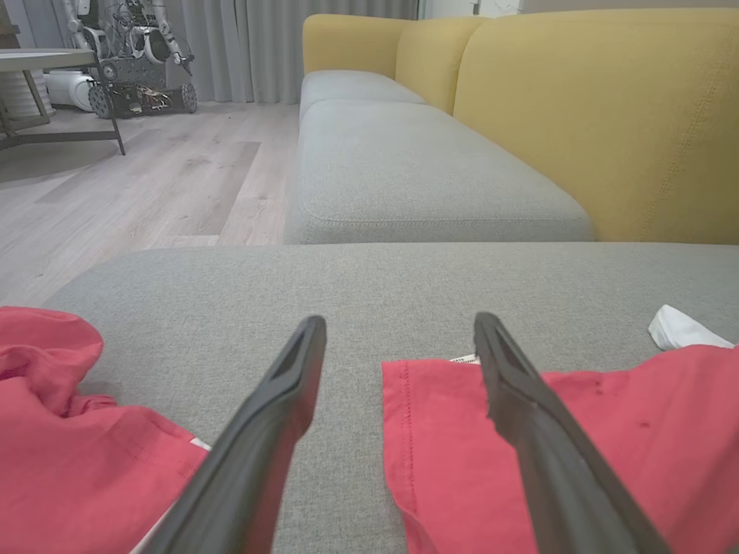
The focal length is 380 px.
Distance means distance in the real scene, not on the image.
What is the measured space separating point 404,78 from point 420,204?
6.484 ft

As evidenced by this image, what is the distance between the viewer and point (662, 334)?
0.29m

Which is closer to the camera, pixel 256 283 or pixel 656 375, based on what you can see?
pixel 656 375

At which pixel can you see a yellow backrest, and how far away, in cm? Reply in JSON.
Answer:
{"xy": [636, 115], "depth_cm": 62.6}

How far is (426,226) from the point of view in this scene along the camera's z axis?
61.7 centimetres

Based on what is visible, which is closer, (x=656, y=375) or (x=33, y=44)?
(x=656, y=375)

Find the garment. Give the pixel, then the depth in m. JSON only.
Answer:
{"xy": [636, 446], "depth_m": 0.190}

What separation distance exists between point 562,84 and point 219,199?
4.069ft

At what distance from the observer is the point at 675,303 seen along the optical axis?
341 mm

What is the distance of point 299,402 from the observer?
7.9 cm

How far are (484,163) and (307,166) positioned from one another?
14.58 inches

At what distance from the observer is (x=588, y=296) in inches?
13.69

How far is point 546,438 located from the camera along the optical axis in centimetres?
6.6

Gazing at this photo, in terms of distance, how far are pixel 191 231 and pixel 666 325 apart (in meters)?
1.31

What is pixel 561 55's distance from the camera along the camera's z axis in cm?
83.8

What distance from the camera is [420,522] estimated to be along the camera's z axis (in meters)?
0.18

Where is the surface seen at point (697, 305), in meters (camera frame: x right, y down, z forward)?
(0.324, 0.028, 0.340)

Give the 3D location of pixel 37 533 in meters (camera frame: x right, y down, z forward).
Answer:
(-0.149, 0.115, 0.164)

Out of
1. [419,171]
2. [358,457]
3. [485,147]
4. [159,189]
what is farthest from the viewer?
[159,189]
